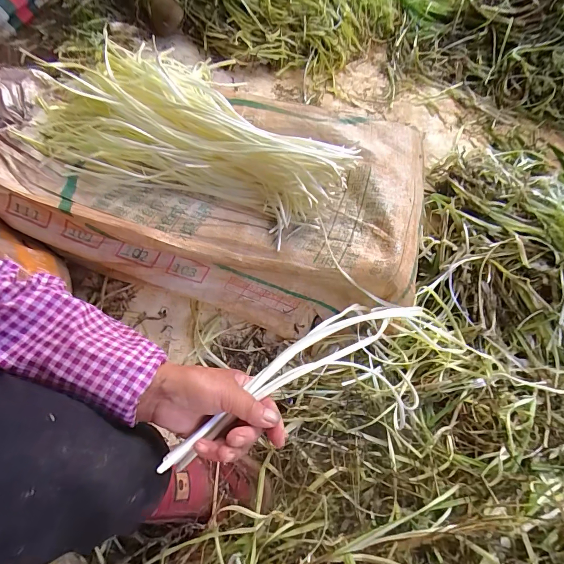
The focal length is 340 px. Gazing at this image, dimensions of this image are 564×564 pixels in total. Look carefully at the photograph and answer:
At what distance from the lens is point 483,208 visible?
612mm

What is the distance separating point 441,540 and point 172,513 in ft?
1.042

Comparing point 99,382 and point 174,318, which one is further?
point 174,318

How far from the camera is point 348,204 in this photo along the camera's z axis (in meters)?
0.547

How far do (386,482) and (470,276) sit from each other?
345mm

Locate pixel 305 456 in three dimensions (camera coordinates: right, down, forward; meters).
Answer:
(0.033, 0.244, 0.479)

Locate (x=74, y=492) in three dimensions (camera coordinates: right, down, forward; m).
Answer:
(-0.131, 0.133, 0.217)

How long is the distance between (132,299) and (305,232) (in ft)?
1.059

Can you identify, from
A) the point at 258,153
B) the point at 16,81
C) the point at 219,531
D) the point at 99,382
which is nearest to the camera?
the point at 99,382

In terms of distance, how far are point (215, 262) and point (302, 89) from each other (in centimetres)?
62.8

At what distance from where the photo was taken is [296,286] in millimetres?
538

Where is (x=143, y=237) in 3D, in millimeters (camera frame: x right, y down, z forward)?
(-202, -65, 499)

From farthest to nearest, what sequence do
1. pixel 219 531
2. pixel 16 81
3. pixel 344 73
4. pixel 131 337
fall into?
pixel 344 73
pixel 16 81
pixel 219 531
pixel 131 337

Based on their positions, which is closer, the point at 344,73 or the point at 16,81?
the point at 16,81

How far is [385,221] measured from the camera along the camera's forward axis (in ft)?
1.693

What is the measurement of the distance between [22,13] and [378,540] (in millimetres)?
1486

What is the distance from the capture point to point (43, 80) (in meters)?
0.671

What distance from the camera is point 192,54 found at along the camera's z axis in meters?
0.969

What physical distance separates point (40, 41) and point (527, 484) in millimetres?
1456

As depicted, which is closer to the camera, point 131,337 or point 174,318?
point 131,337

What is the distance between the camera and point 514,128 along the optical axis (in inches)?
34.07

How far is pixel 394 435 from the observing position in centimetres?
49.2

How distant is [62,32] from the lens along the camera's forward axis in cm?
99.1
